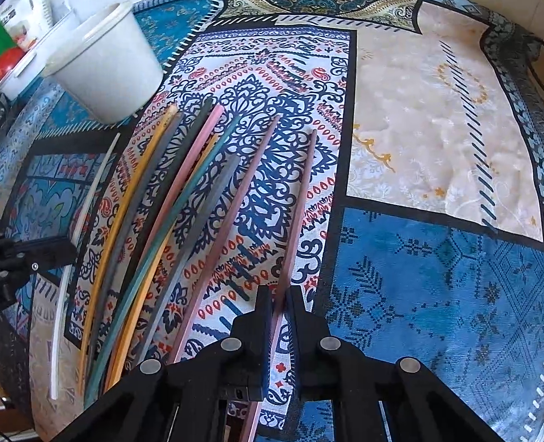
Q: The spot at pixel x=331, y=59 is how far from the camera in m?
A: 0.186 m
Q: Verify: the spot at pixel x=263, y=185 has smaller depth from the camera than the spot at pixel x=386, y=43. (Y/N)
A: Y
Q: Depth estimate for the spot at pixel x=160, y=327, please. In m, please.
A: 0.132 m
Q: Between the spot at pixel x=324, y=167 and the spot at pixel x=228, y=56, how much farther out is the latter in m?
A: 0.056 m
